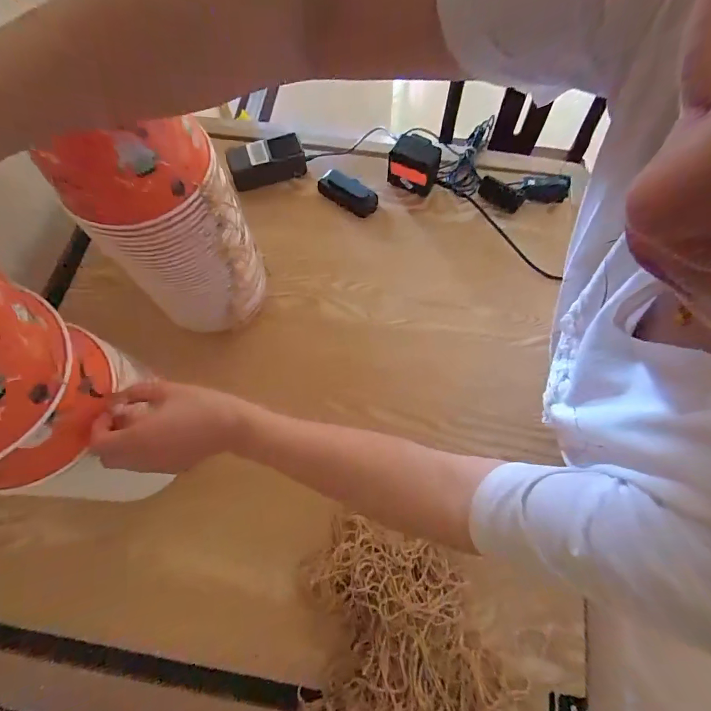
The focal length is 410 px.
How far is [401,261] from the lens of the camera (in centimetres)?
67.4

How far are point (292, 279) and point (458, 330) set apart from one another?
0.277 meters

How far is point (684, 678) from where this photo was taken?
545 mm

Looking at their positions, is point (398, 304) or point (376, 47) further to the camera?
point (398, 304)

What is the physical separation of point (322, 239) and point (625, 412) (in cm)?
53.5

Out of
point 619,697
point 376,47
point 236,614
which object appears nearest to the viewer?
point 376,47

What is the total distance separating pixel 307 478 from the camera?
37.3 cm

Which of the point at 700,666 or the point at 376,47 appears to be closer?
the point at 376,47

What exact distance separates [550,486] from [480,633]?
31.6 centimetres

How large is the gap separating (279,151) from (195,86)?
47.6 centimetres

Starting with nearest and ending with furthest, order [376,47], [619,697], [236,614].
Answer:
1. [376,47]
2. [236,614]
3. [619,697]

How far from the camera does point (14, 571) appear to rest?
50.1cm

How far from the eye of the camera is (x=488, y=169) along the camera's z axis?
72.0 cm

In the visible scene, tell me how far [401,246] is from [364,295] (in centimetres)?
11.0

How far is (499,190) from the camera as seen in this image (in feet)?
2.321

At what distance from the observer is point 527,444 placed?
55.4cm

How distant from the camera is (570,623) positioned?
0.501 metres

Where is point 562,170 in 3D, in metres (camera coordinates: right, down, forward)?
(0.379, -0.338, 0.746)

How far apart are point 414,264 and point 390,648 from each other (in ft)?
1.722

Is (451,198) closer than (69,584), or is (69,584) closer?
(69,584)

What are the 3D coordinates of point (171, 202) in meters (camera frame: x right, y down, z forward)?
(-0.182, -0.151, 0.403)

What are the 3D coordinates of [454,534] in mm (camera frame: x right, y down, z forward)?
(86, 155, 353)

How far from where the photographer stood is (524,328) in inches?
24.55
